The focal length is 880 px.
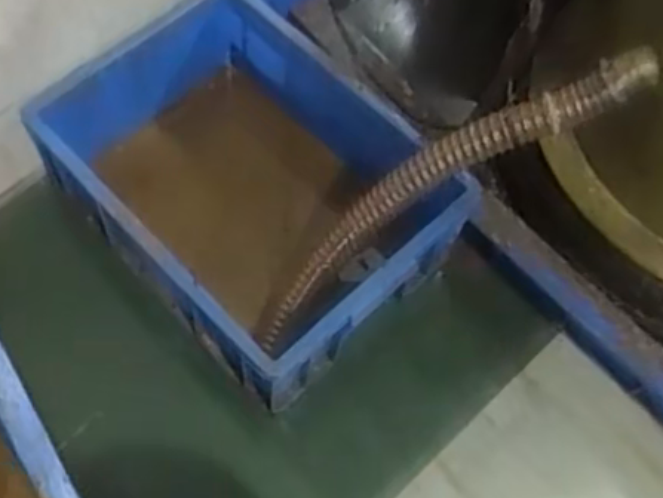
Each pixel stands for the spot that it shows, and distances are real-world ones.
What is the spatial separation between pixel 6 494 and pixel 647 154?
0.759 meters

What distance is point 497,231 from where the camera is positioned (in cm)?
112.0

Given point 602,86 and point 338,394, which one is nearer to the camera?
point 602,86

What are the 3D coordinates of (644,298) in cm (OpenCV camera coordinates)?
(37.5, 5.9, 108.6)

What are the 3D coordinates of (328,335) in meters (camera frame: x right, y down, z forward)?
(-0.004, 0.096, 0.989)

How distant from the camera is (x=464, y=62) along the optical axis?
6.465ft

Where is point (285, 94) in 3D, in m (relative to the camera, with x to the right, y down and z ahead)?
(-0.065, -0.218, 1.228)

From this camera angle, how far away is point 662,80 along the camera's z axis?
3.140ft

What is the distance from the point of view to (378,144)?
46.83 inches

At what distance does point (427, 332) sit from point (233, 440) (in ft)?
0.952

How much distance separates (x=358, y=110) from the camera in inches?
45.99

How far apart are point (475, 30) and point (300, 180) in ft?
2.782

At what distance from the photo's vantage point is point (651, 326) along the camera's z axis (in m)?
1.103

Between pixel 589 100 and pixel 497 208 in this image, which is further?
pixel 497 208

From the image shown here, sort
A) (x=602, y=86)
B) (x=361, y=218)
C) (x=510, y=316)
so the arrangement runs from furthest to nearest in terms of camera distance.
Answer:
(x=510, y=316) → (x=361, y=218) → (x=602, y=86)

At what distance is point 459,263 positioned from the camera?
4.012 feet

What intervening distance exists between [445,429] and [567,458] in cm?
15.1

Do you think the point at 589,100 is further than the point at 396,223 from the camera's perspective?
No

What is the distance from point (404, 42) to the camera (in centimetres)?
188.5

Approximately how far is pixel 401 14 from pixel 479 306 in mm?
833

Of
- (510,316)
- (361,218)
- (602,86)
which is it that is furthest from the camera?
(510,316)

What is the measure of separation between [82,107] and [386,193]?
419 mm

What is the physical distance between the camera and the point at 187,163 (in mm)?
1226
